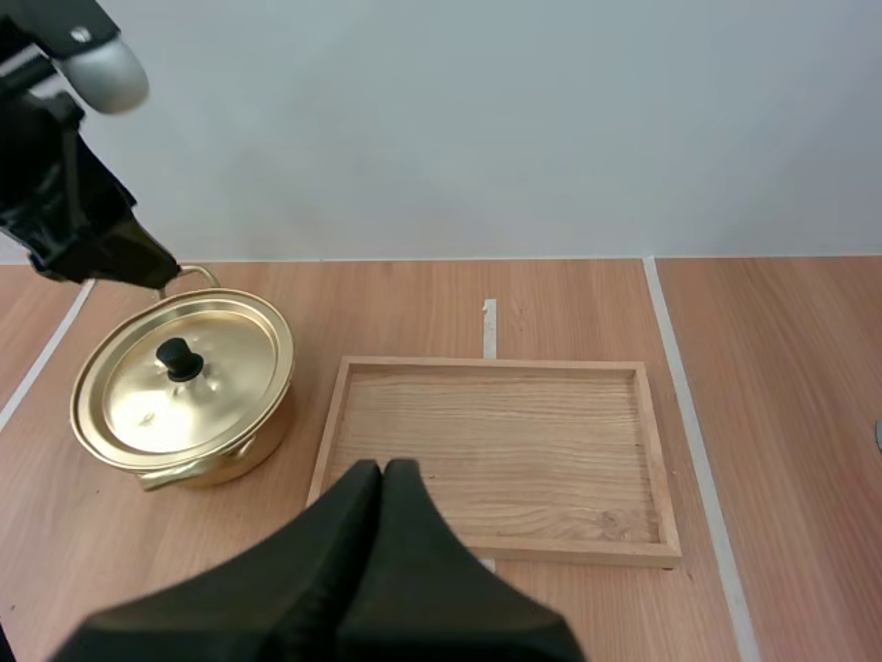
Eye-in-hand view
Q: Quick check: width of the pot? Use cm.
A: Roughly 16.2 cm
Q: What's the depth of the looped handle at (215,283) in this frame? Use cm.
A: Roughly 48.2 cm
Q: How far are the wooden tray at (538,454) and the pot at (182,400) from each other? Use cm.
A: Roughly 27.2 cm
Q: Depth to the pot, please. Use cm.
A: Roughly 39.7 cm
